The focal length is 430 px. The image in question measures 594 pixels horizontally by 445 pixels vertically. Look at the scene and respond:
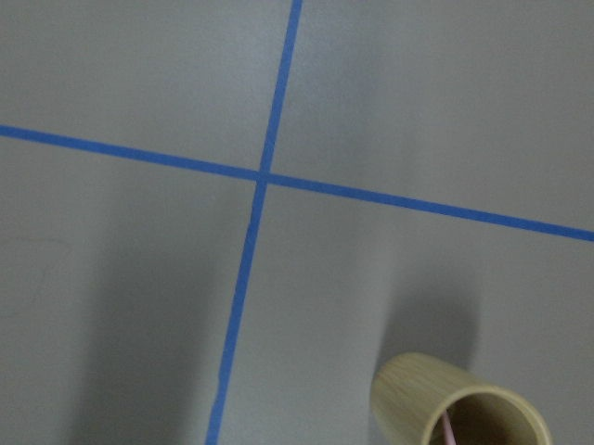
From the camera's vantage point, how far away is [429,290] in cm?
39.4

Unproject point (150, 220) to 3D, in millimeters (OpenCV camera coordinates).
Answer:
(-131, -1, 383)

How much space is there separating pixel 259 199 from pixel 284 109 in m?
0.09

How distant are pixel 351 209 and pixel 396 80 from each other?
138 mm

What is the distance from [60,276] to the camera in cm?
37.0

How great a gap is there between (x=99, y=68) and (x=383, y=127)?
272mm

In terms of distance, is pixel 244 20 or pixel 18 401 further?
pixel 244 20

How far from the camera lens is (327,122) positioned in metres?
0.41

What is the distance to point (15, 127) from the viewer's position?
38.4cm

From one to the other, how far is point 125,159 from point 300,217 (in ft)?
0.55

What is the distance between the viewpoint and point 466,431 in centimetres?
34.9

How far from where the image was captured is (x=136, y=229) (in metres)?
0.38

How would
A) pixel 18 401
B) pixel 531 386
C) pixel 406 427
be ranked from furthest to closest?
pixel 531 386 > pixel 18 401 > pixel 406 427

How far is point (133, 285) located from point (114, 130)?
14.2 cm

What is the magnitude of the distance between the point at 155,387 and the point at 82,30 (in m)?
0.33

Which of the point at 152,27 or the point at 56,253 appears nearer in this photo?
the point at 56,253

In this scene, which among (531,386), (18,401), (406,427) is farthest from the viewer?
(531,386)

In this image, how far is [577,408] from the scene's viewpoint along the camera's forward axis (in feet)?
1.28

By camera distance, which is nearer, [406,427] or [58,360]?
[406,427]

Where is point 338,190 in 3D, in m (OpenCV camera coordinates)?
(0.037, -0.029, 0.400)

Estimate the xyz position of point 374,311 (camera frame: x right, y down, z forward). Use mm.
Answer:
(69, 82, 388)

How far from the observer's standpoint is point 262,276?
38.4 centimetres

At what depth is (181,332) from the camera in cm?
37.2
